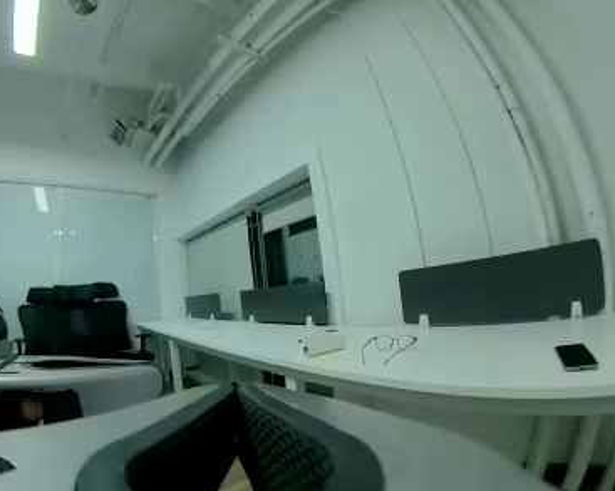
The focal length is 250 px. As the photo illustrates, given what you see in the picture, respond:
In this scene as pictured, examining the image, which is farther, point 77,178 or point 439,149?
point 77,178

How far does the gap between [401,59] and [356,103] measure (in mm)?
364

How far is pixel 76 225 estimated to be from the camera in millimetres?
2040

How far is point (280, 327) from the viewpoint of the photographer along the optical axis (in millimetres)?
1536

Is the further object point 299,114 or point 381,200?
point 299,114

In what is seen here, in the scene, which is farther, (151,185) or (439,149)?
(151,185)

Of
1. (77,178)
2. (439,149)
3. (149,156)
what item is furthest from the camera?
(149,156)

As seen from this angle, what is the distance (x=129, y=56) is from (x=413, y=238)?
334.0 centimetres

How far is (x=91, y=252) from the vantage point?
212.3 cm

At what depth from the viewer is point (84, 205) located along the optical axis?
214.6cm

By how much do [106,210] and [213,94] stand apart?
1.819 m

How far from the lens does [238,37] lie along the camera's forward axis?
156.8 centimetres

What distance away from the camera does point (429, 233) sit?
1.220 meters

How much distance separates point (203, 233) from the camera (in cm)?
278.7

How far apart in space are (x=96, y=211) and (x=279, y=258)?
2.211 metres

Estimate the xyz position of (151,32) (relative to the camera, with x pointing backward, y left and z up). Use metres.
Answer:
(-1.896, 1.467, 2.315)

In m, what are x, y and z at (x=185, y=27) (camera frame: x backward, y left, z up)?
(-1.995, 1.116, 2.336)

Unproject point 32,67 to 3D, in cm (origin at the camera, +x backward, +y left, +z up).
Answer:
(-151.2, 301.7, 224.7)

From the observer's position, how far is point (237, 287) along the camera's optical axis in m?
2.363

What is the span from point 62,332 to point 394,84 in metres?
3.146

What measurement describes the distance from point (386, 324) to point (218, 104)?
2677mm

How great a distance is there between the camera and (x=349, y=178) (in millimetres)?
1506

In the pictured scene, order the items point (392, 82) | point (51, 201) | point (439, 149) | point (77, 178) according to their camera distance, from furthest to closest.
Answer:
1. point (77, 178)
2. point (51, 201)
3. point (392, 82)
4. point (439, 149)
